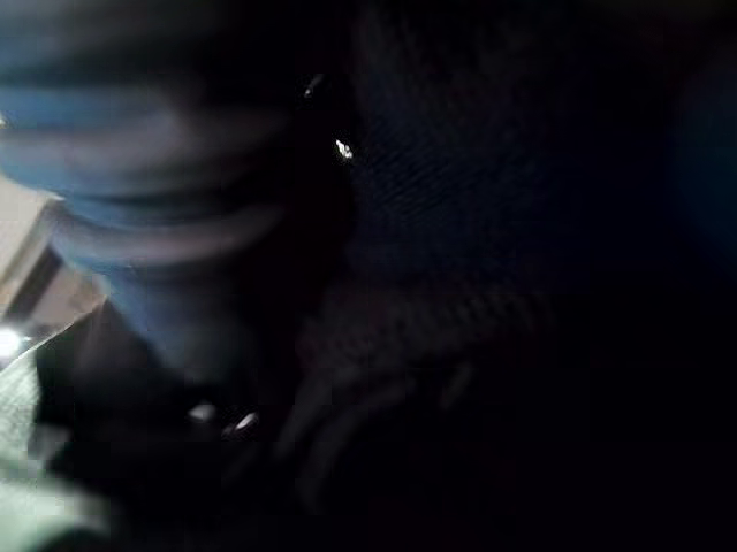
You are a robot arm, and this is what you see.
[request] How far apart, point to point, are the spot at pixel (43, 514) and the spot at pixel (139, 396), in centimeters? A rough figure will do.
[reply] 2 centimetres
[request] Which is further into the scene, the spot at pixel (165, 21) or the spot at pixel (36, 427)?
[reply] the spot at pixel (36, 427)
[request] Could you estimate how far the spot at pixel (43, 514) is from the camera, in centimeters? A rough figure will do.
[reply] 6 centimetres
[request] How far into the scene is the spot at pixel (166, 438), counting from the camera, in centimeters? A rough figure will do.
[reply] 6 centimetres
[request] Quick one: depth of the spot at pixel (504, 100), in centimeters? A rough figure will do.
[reply] 6 centimetres
[request] Quick one: depth of the spot at pixel (506, 18), in centimeters? A rough figure will do.
[reply] 6 centimetres
